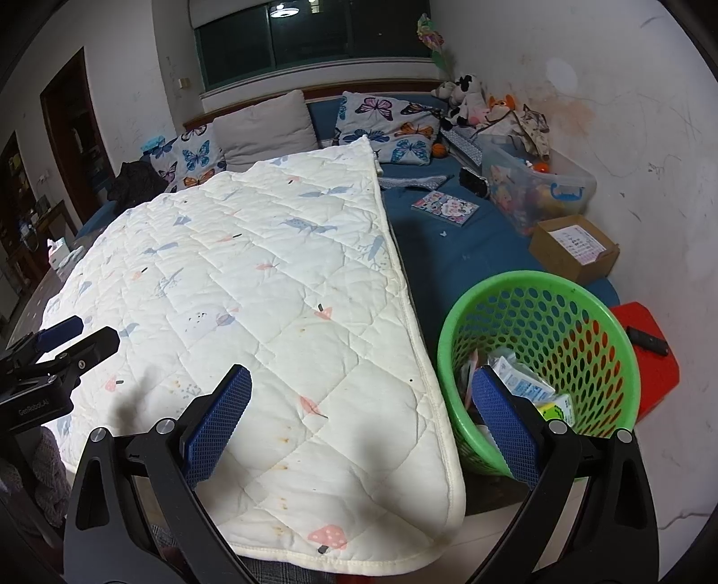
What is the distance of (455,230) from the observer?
855 mm

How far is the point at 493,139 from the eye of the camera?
94.0 centimetres

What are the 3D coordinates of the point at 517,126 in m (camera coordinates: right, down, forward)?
(0.661, -0.690, 0.886)

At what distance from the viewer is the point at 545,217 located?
0.734 m

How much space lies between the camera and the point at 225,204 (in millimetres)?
479

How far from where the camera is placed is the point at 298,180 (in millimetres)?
501

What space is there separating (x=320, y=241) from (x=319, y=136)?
143.5 cm

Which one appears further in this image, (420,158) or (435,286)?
(420,158)

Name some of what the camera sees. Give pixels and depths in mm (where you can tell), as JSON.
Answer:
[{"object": "green perforated basket", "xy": [556, 315], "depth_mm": 329}, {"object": "cardboard box", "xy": [573, 247], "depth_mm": 665}, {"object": "red stool", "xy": [646, 349]}, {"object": "sticker book", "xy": [444, 209], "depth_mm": 943}]

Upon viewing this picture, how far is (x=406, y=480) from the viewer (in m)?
0.153

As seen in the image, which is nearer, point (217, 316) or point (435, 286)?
point (217, 316)

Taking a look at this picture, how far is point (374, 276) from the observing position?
0.953 ft

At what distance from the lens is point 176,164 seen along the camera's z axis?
1358 millimetres

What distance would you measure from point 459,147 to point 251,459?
59.47 inches

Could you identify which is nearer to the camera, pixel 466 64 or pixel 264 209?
pixel 264 209

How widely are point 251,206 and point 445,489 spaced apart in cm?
48.4

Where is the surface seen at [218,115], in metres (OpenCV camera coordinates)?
(-1.105, -1.346, 1.618)

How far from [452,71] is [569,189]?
1.527 metres
